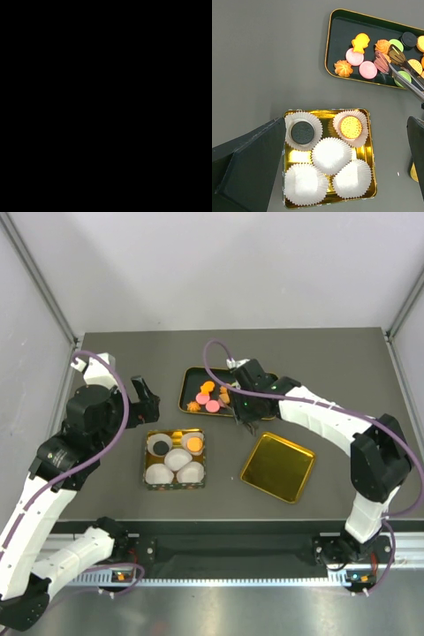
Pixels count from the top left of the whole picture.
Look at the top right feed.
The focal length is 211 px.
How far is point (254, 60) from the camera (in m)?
0.446
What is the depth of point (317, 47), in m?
0.493
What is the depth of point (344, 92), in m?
0.481
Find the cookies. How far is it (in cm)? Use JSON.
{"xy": [385, 54], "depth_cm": 51.9}
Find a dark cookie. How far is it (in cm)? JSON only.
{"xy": [302, 133], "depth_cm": 41.2}
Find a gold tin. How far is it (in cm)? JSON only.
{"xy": [297, 156], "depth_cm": 40.2}
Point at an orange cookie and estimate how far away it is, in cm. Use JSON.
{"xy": [351, 126], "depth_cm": 44.4}
